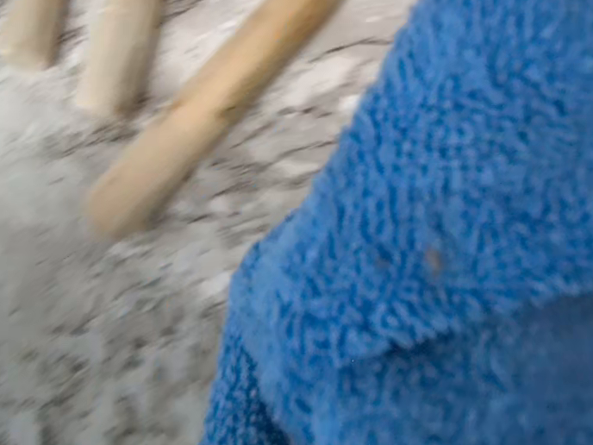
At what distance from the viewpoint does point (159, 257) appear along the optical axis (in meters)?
0.25

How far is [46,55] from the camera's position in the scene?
1.015 ft

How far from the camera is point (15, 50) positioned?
300mm

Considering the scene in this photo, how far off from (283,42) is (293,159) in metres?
0.04

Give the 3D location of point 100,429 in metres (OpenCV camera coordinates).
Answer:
(-0.072, 0.071, 0.246)

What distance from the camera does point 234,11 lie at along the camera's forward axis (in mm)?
250

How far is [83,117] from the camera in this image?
0.961ft

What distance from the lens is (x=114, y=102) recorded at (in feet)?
0.84

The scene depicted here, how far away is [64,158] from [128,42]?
0.225 ft

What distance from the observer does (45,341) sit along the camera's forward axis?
0.27 meters

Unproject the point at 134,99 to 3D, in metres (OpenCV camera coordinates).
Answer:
(-0.071, -0.053, 0.264)

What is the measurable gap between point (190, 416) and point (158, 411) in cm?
1.5

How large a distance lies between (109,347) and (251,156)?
9.1 cm

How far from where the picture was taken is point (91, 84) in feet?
0.84

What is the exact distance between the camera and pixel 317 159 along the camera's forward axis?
0.21 meters

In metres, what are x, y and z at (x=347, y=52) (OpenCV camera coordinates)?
(0.020, -0.061, 0.212)

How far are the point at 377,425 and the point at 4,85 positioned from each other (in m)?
0.34
